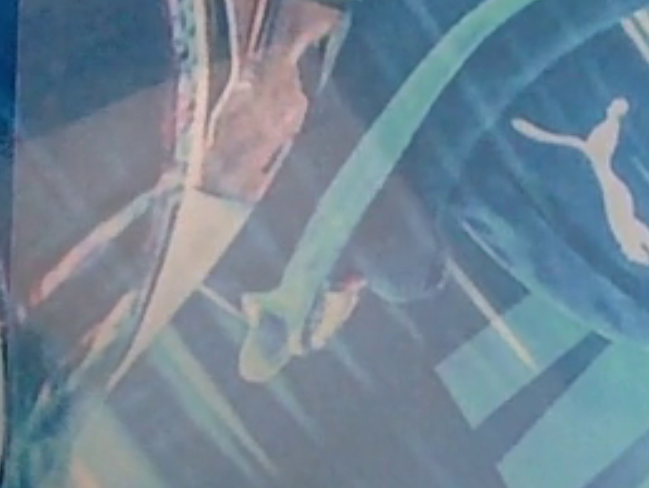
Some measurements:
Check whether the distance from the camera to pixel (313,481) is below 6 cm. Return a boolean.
False
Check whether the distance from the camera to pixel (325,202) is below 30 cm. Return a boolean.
True
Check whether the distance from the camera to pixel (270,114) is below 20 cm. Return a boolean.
True
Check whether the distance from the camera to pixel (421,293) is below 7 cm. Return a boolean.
False
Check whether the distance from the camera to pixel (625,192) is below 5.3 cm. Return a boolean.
False
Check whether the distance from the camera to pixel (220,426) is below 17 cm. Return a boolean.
True
